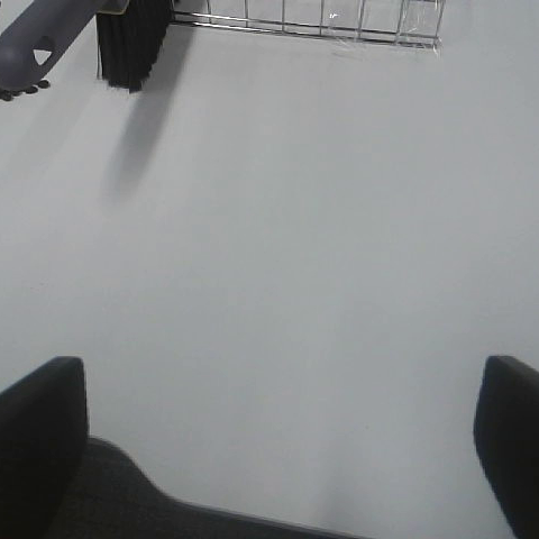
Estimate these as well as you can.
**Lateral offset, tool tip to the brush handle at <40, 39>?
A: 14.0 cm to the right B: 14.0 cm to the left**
B: 14.0 cm to the left

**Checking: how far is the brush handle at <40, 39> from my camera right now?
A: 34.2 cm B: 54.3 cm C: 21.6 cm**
A: 34.2 cm

